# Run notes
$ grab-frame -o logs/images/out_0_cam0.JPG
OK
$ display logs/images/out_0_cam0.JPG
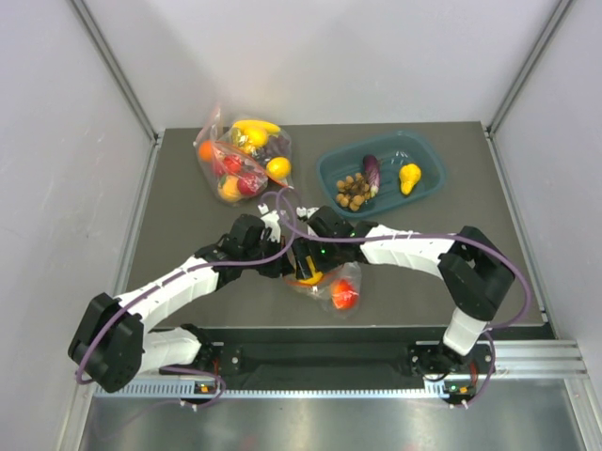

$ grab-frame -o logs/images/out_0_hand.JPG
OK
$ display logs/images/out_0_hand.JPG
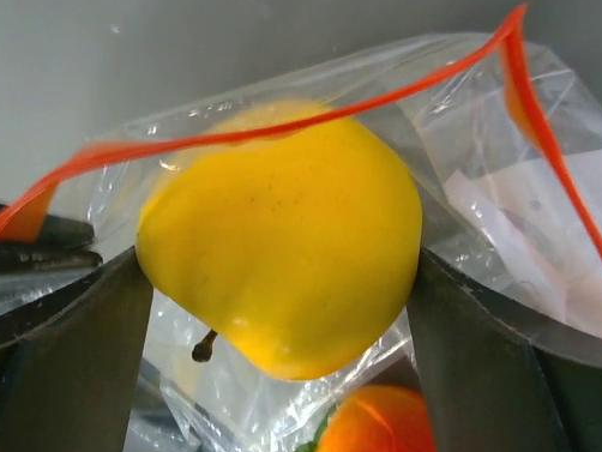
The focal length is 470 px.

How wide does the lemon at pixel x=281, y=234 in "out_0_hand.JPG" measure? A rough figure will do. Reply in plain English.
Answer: 68 mm, roughly.
